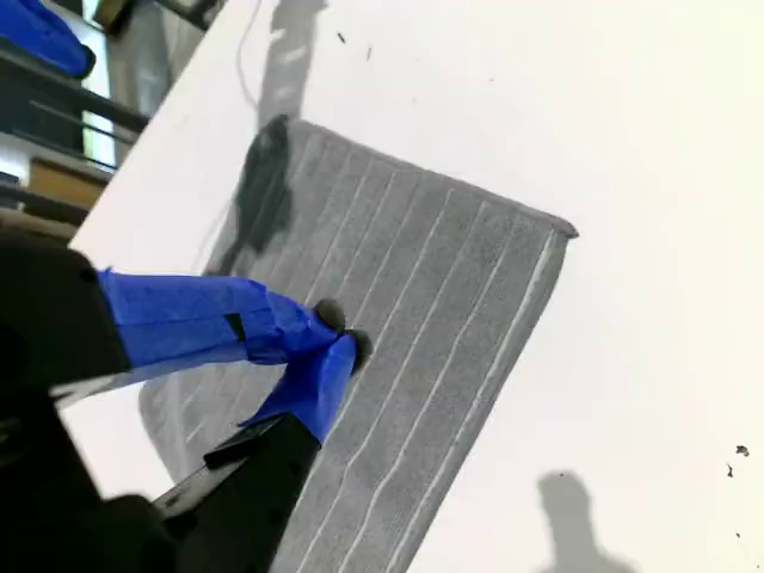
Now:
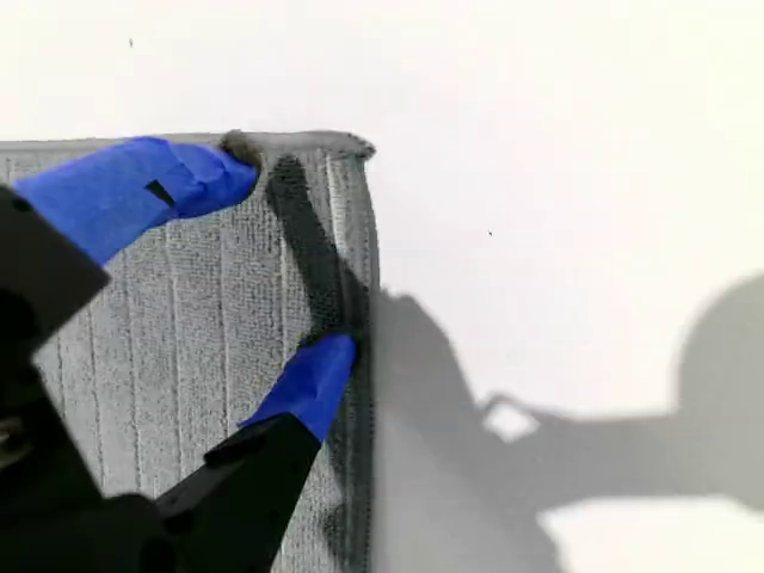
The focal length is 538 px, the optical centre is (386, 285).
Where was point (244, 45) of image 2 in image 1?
[477, 117]
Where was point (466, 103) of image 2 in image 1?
[584, 165]
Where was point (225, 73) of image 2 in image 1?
[461, 128]
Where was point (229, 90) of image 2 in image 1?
[461, 136]
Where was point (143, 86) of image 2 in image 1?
[411, 125]
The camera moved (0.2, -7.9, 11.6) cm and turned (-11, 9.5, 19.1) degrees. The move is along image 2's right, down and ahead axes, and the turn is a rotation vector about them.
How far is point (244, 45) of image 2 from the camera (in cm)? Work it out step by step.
Same point in image 1: (477, 117)
Lens distortion: small
Without the rotation = (477, 117) rotated by (11, -9.5, -19.1) degrees = (310, -10)
Shift in x = 310 - 244 = 66 px
Pixels from centre = 310 - 386 = -76 px
Depth = (focal length * move right - pixels from centre * move ahead) / shift = (538 * 0.2 - (-76) * 11.6) / 66 = (107.6 - (-881.6)) / 66 = 989.2 / 66 = 15.0 cm
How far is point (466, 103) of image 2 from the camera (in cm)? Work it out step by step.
Same point in image 1: (584, 165)
Lens distortion: small
Without the rotation = (584, 165) rotated by (11, -9.5, -19.1) degrees = (431, 12)
Shift in y = 12 - 103 = -91 px
Pixels from centre = 12 - 285 = -273 px
Depth = (focal length * move down - pixels from centre * move ahead) / shift = (538 * (-7.9) - (-273) * 11.6) / (-91) = (-4250.2 - (-3166.8)) / (-91) = -1083.4 / (-91) = 11.9 cm
